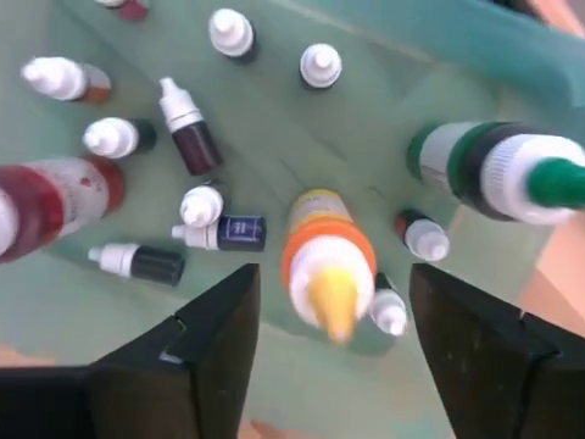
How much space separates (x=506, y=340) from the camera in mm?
66

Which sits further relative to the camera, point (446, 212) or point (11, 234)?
point (446, 212)

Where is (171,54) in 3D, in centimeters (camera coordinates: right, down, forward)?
(-6.2, -8.4, 20.4)

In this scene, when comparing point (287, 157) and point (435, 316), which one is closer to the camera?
point (435, 316)

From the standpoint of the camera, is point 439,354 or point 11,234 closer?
point 439,354

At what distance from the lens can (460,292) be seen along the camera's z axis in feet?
0.284

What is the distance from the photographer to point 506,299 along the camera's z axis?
229 mm

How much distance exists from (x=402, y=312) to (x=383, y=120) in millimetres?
99

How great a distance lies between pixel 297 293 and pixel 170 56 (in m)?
0.148

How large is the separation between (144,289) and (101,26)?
0.142 meters

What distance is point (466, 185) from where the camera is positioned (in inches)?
5.55

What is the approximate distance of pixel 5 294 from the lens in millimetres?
236

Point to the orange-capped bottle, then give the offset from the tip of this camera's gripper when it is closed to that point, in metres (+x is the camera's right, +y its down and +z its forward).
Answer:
(327, 261), offset (-0.004, -0.005, 0.013)

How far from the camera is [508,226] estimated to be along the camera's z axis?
0.219m

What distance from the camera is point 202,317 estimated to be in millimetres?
74

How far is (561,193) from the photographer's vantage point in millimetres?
103

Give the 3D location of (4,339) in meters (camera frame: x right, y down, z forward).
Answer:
(-0.172, 0.072, 0.242)

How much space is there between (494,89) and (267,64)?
119mm
